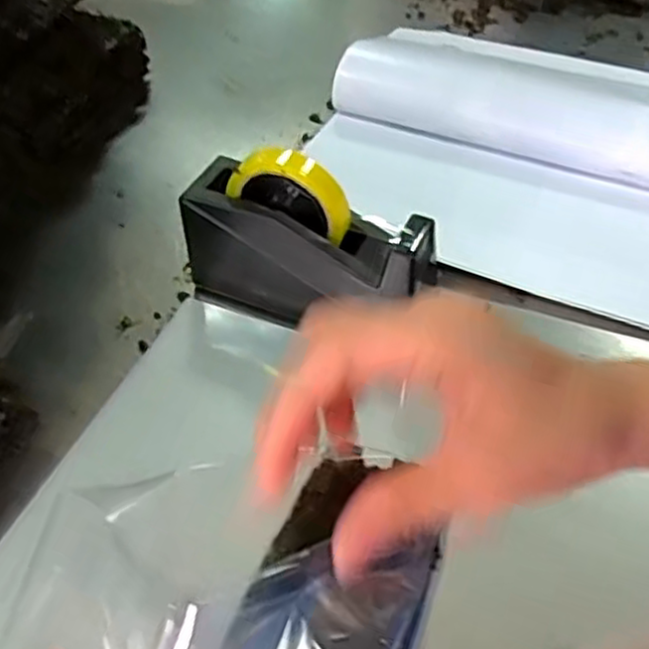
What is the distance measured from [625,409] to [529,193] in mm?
483

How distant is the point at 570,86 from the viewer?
29.05 inches

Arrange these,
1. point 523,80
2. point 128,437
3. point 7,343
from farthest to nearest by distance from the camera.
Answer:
point 523,80 → point 7,343 → point 128,437

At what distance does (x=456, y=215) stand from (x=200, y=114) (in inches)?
12.31

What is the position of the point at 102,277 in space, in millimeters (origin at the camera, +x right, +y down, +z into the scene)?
(-196, -42, 654)

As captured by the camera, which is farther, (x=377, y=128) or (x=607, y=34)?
(x=607, y=34)

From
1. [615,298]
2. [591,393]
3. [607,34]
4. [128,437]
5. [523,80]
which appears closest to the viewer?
[591,393]

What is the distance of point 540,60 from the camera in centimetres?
78.7

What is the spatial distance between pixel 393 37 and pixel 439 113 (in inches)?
5.71

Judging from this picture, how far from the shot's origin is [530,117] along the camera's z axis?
718 mm

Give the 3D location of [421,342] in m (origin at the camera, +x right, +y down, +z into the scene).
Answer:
(0.029, 0.006, 0.225)

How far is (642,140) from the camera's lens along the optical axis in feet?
2.26

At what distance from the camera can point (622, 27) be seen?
90.9 centimetres

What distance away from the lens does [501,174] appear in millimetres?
720

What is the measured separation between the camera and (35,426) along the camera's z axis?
0.54 m

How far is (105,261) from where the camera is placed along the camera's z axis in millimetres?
668

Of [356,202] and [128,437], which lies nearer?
[128,437]

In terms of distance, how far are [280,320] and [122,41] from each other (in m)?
0.40

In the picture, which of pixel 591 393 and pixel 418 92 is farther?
pixel 418 92

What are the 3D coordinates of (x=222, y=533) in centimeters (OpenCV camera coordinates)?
(-3.5, 7.1, 25.3)

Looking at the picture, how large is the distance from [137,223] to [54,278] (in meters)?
0.09

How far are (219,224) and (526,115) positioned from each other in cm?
34.1

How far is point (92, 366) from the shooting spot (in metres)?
0.59
